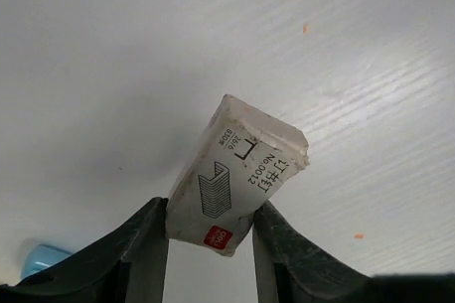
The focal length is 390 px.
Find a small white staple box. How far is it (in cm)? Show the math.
Pixel: (238, 173)
Edge pixels: (191, 159), (264, 201)
Span in the image = √((264 - 191)² + (201 - 159)²) = 84 px
Actual span ≈ 2.8 cm
Distance from the camera = focal length · actual span / span in the image = 390 · 2.8 / 84 = 13.0 cm
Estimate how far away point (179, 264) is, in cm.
21.7
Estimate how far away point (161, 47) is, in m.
0.172
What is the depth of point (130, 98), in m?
0.180
